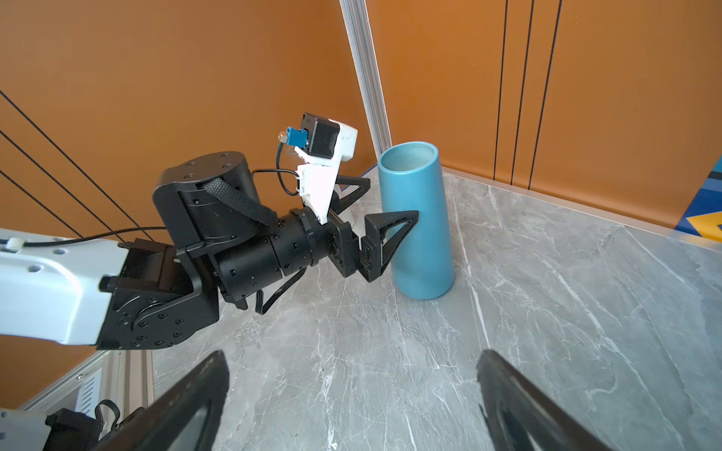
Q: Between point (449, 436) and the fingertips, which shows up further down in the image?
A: Point (449, 436)
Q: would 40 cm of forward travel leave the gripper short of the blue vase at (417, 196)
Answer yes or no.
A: No
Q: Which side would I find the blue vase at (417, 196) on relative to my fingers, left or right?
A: Right
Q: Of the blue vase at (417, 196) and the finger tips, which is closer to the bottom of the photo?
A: The finger tips
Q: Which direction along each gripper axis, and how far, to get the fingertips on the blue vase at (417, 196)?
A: 7.7 cm right; 2.1 cm down; 20.5 cm forward
